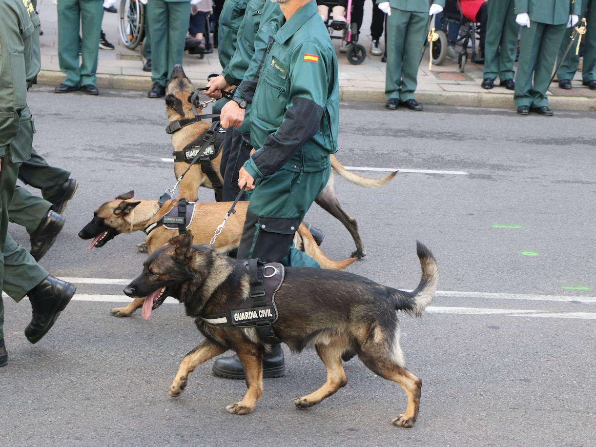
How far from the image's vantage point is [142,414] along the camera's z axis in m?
7.86

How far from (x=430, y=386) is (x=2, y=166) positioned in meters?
2.60

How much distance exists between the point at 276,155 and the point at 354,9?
19.5 metres

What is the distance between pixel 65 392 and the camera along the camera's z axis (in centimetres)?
816

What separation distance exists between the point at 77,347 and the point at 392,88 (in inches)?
539

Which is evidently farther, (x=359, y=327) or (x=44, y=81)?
(x=44, y=81)

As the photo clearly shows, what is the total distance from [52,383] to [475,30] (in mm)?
20853

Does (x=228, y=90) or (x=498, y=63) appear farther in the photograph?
(x=498, y=63)

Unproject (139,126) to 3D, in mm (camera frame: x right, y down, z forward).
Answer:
(-1909, -1166, 19002)

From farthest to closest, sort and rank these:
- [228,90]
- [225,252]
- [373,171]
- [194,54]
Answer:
[194,54], [373,171], [228,90], [225,252]

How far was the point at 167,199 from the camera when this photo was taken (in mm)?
10697

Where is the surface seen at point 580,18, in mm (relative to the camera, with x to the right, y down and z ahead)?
(4285, -3117, 24032)

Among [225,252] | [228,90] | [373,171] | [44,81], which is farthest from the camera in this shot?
[44,81]

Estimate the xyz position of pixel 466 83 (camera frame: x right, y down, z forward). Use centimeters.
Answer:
(265, -221, 2489)

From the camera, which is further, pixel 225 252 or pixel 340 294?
pixel 225 252

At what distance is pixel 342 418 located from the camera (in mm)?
8033

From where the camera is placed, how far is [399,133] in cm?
1992

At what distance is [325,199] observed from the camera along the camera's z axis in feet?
40.3

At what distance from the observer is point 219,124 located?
11957 millimetres

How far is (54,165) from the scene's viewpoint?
15.6m

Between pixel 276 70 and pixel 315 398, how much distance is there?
1695mm

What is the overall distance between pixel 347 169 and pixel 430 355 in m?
7.59

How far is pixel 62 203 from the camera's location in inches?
498
